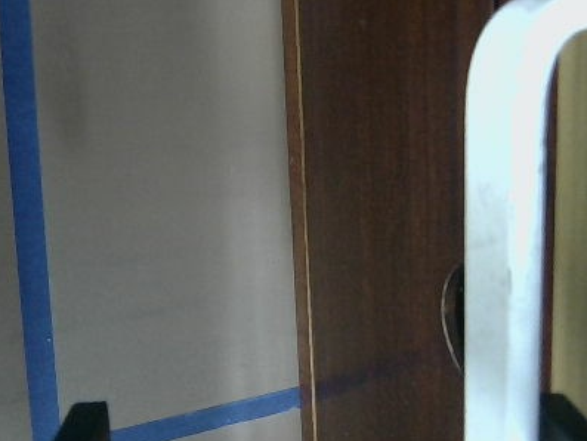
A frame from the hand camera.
The white metal handle located at (507, 253) appears at a camera distance of 12 centimeters.
To bring the tool in line with the white metal handle located at (507, 253), nudge it right.
The gripper, to aim squarely at the white metal handle located at (507, 253), must move in the image up.
